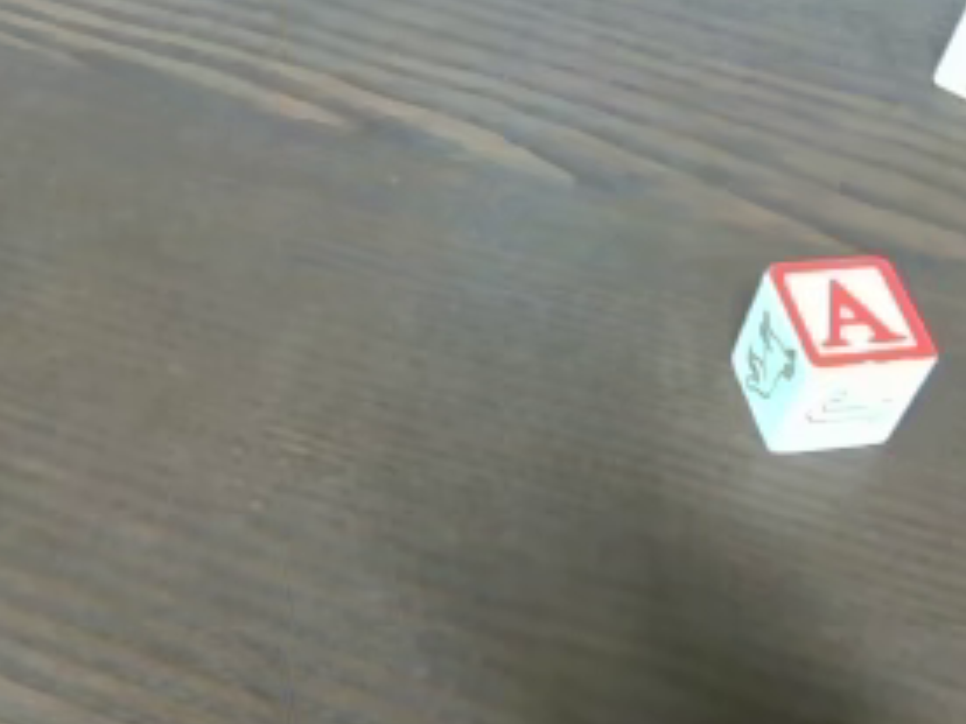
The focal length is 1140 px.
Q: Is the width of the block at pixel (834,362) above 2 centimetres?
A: Yes
